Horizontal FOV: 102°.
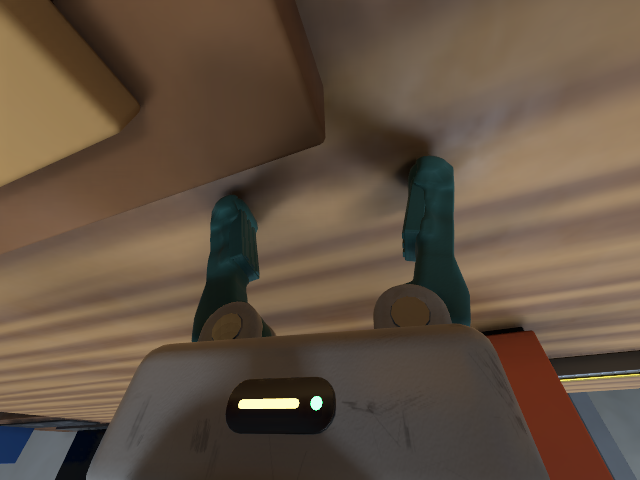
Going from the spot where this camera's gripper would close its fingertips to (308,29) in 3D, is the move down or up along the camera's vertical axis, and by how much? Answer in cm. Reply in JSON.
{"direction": "up", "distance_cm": 4.1}

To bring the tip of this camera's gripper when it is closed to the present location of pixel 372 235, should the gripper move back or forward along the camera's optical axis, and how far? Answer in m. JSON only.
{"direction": "forward", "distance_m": 0.026}

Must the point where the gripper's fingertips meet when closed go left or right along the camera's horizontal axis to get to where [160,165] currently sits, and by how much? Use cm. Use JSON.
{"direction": "left", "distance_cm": 4.6}

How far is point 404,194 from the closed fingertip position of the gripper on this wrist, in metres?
0.038

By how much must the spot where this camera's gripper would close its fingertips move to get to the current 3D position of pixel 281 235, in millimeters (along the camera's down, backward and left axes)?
(18, -25, 24)

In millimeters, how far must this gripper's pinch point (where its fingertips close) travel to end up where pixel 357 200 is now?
17

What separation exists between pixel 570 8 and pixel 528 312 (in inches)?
9.13

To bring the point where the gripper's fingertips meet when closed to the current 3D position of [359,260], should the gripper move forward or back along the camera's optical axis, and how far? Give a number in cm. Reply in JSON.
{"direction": "forward", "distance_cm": 4.4}

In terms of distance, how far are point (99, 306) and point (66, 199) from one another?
0.182 m

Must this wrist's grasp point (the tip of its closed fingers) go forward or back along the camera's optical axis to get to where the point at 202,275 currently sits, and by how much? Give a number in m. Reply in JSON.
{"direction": "forward", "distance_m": 0.057}

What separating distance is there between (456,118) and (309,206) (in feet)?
0.232

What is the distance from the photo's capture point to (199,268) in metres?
0.171

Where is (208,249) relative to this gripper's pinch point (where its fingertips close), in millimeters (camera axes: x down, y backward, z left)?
(26, -34, 69)

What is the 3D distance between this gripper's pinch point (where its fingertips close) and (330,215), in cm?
1.6

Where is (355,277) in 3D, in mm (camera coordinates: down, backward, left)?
(26, -181, -25)

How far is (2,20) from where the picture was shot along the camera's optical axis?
0.124 feet

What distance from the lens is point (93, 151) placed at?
0.219ft

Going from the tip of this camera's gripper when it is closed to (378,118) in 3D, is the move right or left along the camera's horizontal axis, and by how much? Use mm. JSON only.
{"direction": "right", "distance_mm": 19}

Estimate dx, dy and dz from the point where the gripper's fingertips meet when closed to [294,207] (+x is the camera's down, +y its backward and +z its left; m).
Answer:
(0.005, -0.009, 0.015)

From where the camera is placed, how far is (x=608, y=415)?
11.128 feet
